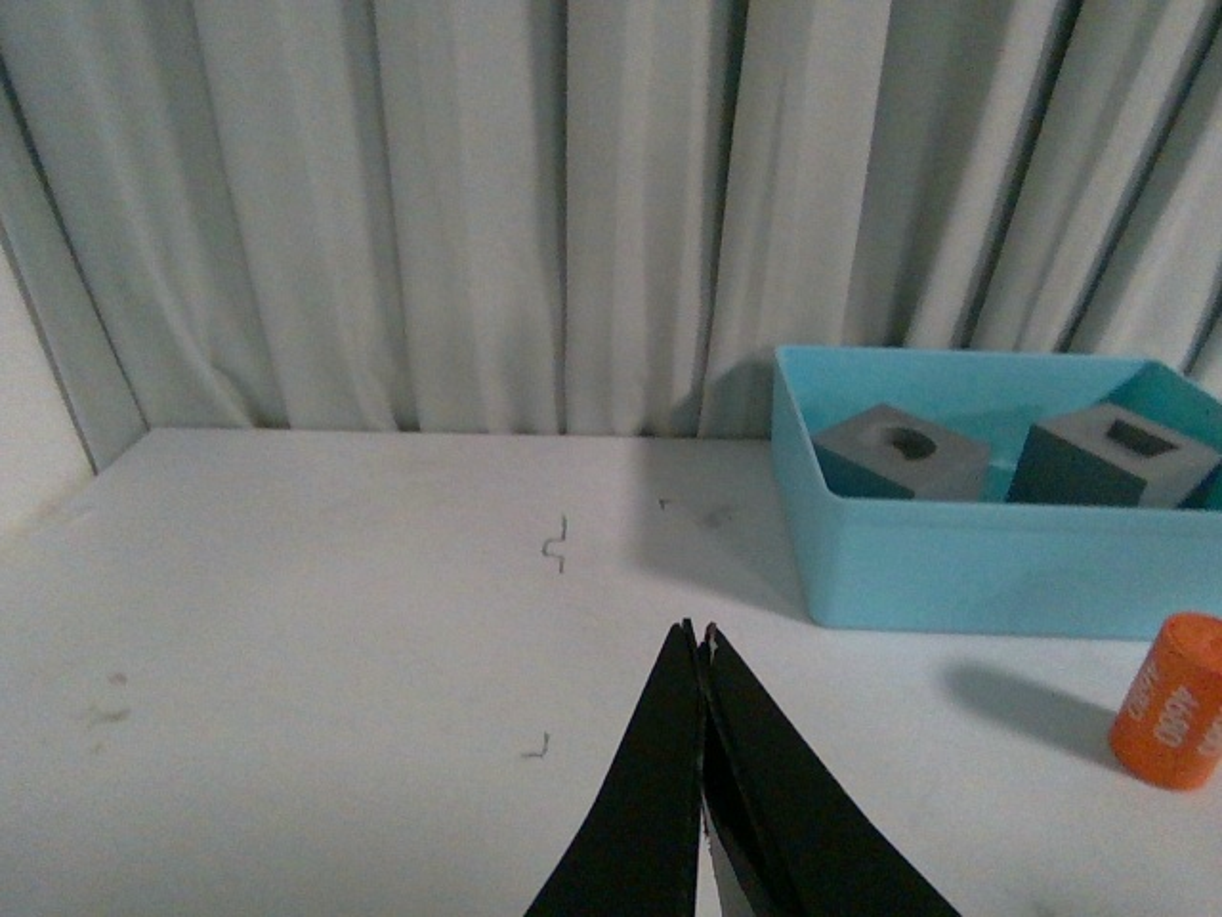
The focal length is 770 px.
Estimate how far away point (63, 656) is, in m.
0.460
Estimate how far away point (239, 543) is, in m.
0.556
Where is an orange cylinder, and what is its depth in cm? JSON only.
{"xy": [1165, 736], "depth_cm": 37.5}
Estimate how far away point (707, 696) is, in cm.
8.2
